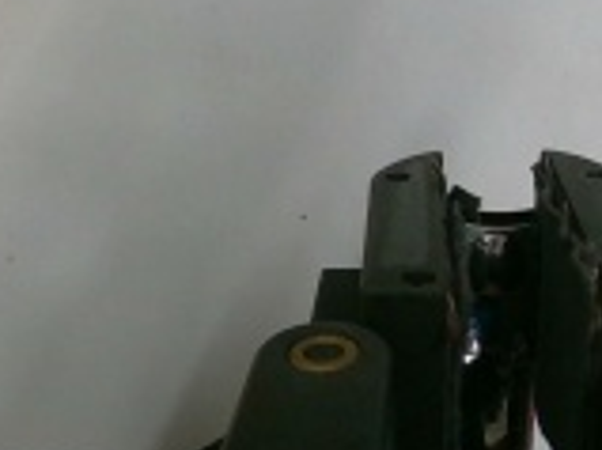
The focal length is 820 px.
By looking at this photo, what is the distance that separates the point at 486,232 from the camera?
8.8 cm

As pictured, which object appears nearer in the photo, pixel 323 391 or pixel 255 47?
pixel 323 391

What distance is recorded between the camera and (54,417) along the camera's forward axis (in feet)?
0.54

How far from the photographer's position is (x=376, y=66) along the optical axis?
0.17m

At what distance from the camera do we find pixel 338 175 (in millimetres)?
170

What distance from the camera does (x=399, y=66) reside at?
0.17 m

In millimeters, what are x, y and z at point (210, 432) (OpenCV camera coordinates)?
(-16, 39, 160)

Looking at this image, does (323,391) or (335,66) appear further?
(335,66)

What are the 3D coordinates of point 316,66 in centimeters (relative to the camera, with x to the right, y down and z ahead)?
(0.4, -3.4, 17.6)

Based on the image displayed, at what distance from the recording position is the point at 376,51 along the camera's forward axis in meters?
0.17

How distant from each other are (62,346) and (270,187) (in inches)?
1.99

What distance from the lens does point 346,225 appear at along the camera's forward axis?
16.6 centimetres

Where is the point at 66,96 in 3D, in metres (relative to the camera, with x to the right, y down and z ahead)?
(-0.049, -0.027, 0.181)

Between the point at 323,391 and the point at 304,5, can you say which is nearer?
the point at 323,391

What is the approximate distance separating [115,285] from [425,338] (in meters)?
0.10

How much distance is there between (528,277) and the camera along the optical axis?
0.291 ft

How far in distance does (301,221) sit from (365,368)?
0.329 feet

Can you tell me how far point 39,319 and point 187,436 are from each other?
0.123ft

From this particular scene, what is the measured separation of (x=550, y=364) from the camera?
0.08m

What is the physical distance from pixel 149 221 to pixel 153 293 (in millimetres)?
15
